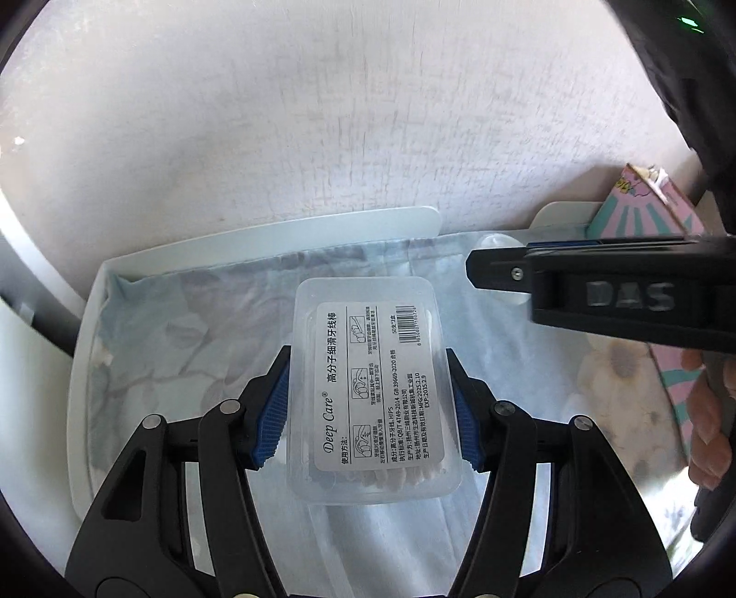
[request] Estimate the camera's range to the floss box at (370, 391). Answer in centimetres. Round it.
[reply] 10 centimeters
[request] Would you say the spot at (594, 362) lies more than 9 centimeters from where the camera is?
[reply] Yes
[request] distance from camera to the spot at (543, 112)? Answer in centimetres. Round it.
[reply] 14 centimeters
[request] Camera-to-spot at (314, 404) range? Answer in centimetres. Round it.
[reply] 9 centimeters
[request] For this image, determine the depth of the spot at (316, 374). Answer in centimetres. Round it.
[reply] 10 centimeters
[request] Distance, the spot at (440, 200) to the floss box at (370, 391)? Answer in centimetres. Round it.
[reply] 15 centimeters
